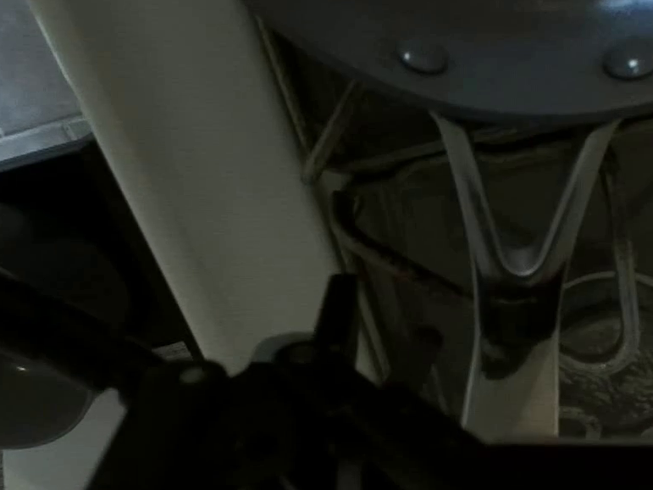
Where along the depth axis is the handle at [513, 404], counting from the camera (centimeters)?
Looks like 16.4 centimeters.
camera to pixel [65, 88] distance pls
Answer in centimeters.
124.2 centimeters from the camera.
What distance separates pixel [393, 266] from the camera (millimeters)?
Close to 229 millimeters.
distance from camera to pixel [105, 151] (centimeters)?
The camera is 25.3 centimeters from pixel [105, 151].
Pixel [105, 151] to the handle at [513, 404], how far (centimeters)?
Estimated: 18.1 centimeters.
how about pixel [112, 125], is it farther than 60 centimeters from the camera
no
